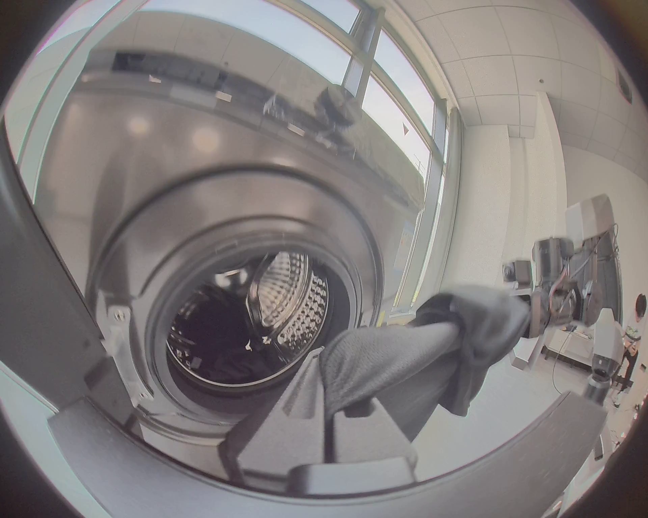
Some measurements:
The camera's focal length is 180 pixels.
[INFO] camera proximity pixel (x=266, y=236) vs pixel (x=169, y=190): pixel (x=169, y=190)
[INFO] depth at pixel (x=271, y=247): 0.18 metres
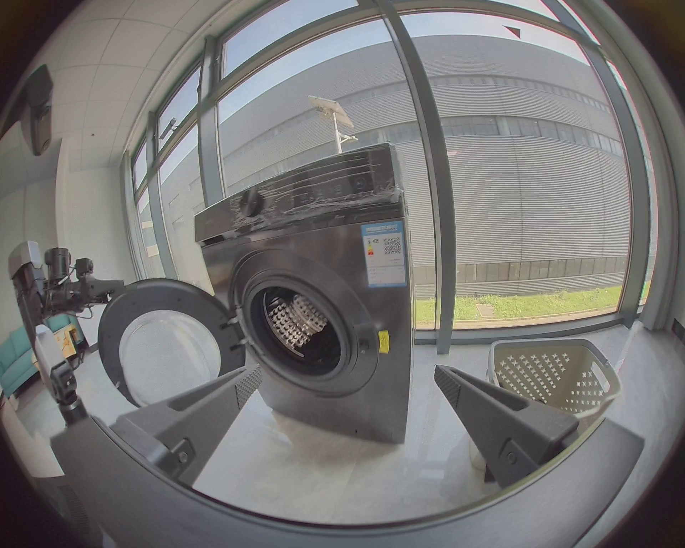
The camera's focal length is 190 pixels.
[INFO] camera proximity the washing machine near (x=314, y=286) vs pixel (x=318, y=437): the washing machine near (x=314, y=286)
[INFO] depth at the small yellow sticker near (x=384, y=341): 0.36 metres
